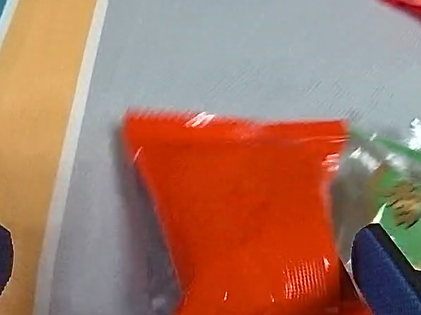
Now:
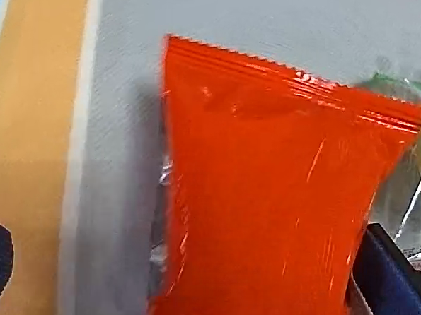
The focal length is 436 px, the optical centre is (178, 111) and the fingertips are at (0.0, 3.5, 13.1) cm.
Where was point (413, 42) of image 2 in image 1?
[384, 100]
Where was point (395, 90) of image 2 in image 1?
[360, 144]
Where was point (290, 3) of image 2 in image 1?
[276, 49]
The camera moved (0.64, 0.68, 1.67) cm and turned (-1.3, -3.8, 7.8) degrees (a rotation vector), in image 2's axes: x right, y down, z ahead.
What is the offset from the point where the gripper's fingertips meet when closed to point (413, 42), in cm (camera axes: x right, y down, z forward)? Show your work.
Match in image 1: (384, 100)
Lens distortion: too large to triangulate
Depth by eye ~ 17.8 cm
Right of the camera ~ 10.8 cm
Down from the camera ~ -3.2 cm
Offset = (right, down, depth) - fingertips = (10.8, -3.2, 17.8) - (0.0, 3.5, 13.1) = (10.8, -6.7, 4.7) cm
Would closing now pinch that exact spot? no
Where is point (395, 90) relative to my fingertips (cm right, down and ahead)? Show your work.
Match in image 1: (360, 144)
Lens distortion: too large to triangulate
Depth by eye ~ 14.6 cm
Right of the camera ~ 8.0 cm
Down from the camera ~ -0.8 cm
Offset = (right, down, depth) - fingertips = (8.0, -0.8, 14.6) - (0.0, 3.5, 13.1) = (8.0, -4.3, 1.5) cm
Would closing now pinch that exact spot? no
